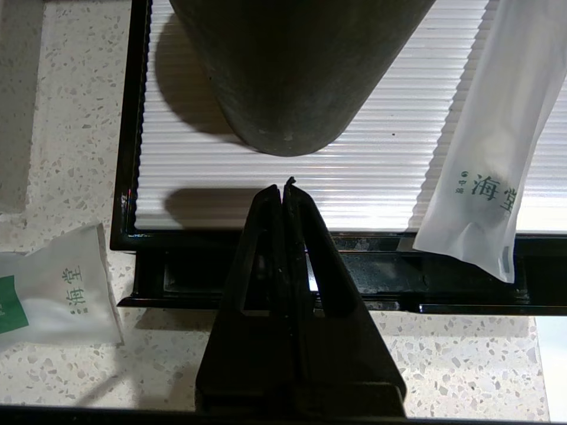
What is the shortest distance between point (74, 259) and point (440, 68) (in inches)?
7.94

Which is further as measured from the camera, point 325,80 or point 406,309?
point 406,309

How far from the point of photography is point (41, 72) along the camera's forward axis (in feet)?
0.79

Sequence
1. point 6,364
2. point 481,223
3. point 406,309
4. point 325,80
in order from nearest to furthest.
point 325,80
point 481,223
point 406,309
point 6,364

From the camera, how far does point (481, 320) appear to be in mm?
224

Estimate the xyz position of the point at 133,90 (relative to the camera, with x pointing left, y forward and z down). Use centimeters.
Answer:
(6.8, 16.8, -5.5)

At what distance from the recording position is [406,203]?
16.3 cm

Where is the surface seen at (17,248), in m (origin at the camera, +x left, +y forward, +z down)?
(0.161, 0.216, 0.022)

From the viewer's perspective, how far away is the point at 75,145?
0.23m

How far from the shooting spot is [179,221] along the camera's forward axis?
0.521 feet

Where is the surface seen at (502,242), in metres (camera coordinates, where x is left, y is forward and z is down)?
(-0.081, 0.150, 0.011)

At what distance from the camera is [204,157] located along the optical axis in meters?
0.17

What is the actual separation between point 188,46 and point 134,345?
0.16 metres

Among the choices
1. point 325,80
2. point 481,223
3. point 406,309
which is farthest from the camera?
point 406,309

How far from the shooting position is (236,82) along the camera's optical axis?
108 millimetres

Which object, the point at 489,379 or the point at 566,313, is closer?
the point at 566,313

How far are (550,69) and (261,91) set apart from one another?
137mm

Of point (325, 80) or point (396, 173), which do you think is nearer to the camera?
point (325, 80)

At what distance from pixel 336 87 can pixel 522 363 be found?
0.20 meters

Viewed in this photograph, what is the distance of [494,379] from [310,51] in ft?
0.70

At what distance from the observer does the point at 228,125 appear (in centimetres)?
16.9

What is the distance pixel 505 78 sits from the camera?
167 millimetres

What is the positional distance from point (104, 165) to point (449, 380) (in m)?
0.24
